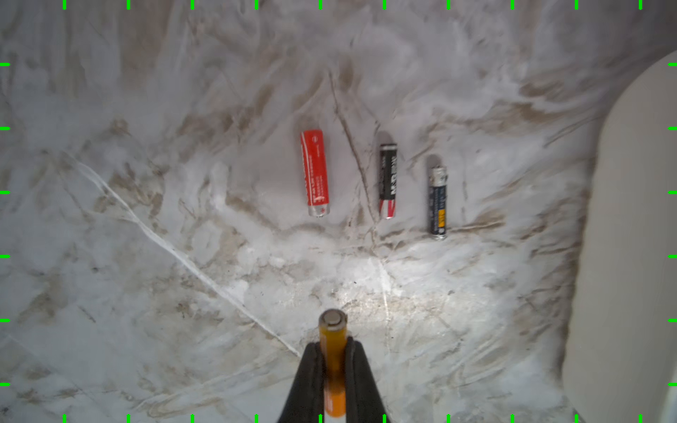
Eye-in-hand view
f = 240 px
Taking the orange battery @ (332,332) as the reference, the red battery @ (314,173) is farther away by 5.5 cm.
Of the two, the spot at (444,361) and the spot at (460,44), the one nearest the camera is the spot at (460,44).
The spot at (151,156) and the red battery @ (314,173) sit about 11.2 cm from each other.
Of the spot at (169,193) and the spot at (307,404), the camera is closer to the spot at (307,404).
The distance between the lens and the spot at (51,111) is 15.5 cm.
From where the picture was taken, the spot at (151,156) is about 15.8 cm away.
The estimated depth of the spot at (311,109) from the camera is 14.4 cm.
